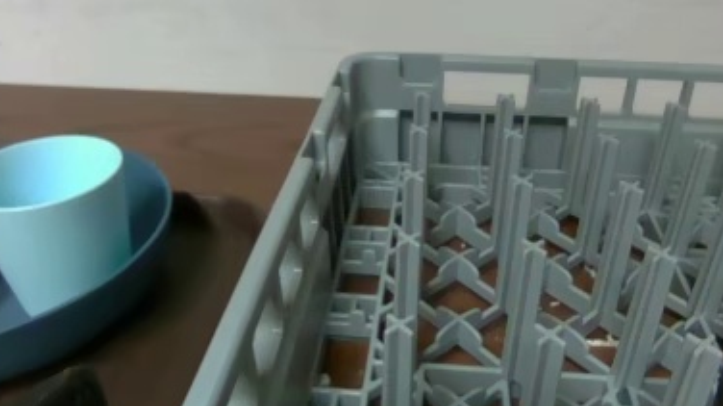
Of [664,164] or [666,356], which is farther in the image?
[664,164]

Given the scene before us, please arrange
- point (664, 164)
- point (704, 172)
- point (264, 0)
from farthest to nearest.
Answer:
point (264, 0) > point (664, 164) > point (704, 172)

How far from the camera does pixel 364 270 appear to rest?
37.4cm

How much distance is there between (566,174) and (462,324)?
0.594 ft

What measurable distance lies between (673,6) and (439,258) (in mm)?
332

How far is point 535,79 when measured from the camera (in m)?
0.425

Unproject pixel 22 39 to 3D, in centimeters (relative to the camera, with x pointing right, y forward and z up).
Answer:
(-33.9, 63.7, 16.4)

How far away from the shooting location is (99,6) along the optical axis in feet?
1.988

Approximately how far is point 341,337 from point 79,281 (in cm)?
13.5

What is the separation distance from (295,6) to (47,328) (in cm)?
37.4

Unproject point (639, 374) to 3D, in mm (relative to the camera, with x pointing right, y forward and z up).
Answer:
(129, 283, -79)

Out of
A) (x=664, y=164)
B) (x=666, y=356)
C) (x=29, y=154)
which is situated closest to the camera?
(x=666, y=356)

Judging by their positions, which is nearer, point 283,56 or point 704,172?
point 704,172

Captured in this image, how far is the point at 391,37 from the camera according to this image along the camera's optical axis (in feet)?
1.890

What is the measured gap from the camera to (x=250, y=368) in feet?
0.715

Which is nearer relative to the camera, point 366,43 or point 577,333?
point 577,333

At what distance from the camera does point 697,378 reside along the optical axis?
219 mm

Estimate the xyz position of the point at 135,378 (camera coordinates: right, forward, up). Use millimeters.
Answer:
(-113, 320, -88)

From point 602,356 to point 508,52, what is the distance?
1.087 ft

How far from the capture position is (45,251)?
30.3 cm

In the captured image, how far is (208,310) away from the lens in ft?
1.185

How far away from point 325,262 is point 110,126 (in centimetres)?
33.4

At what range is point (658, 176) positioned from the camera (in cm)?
42.8
